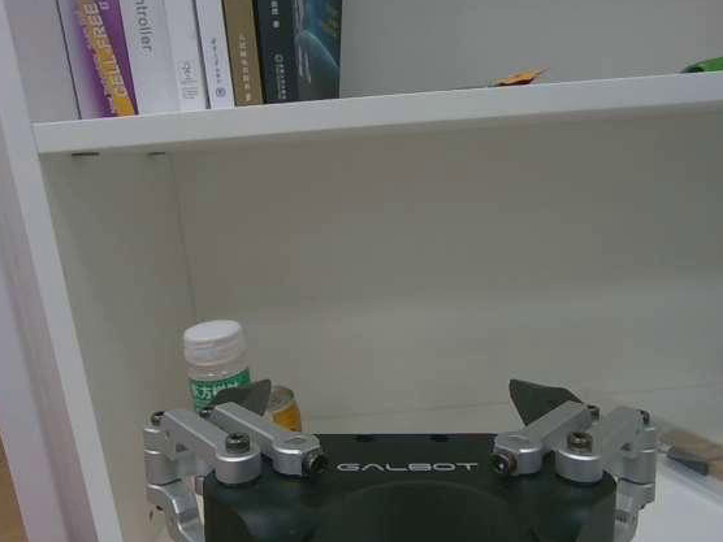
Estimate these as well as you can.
- How far from the camera would you say the small can at 288,408 is? A rough figure will do.
- 0.47 m
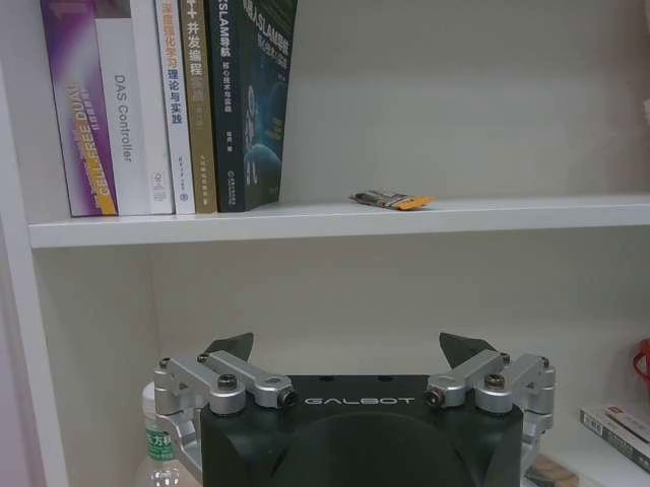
- How far from the camera would you say the shelf at 334,217 is? A rough figure will do.
- 0.32 m
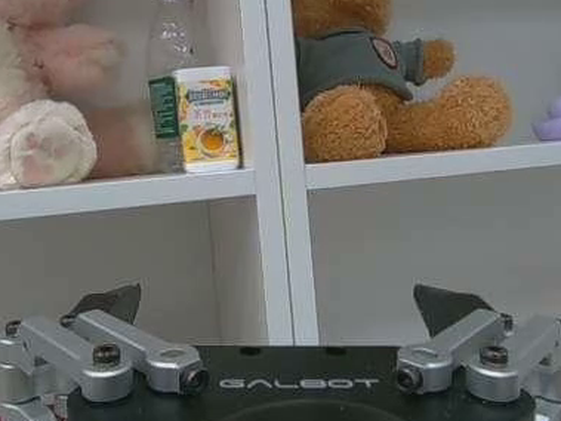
- How far from the camera would you say point 200,77 is? A rough figure will do.
- 0.43 m
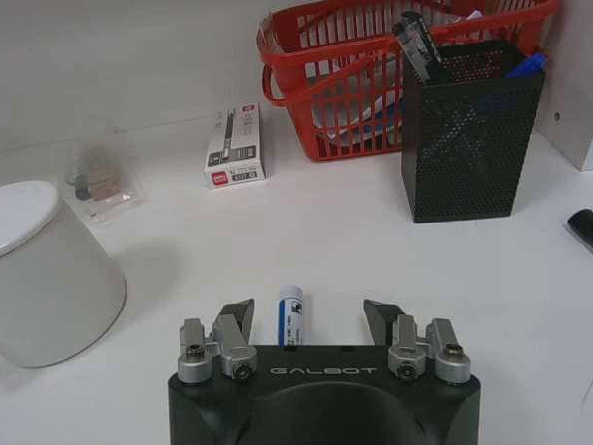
- How far from the camera would you say point 457,1 is? A rough figure will do.
- 0.43 m
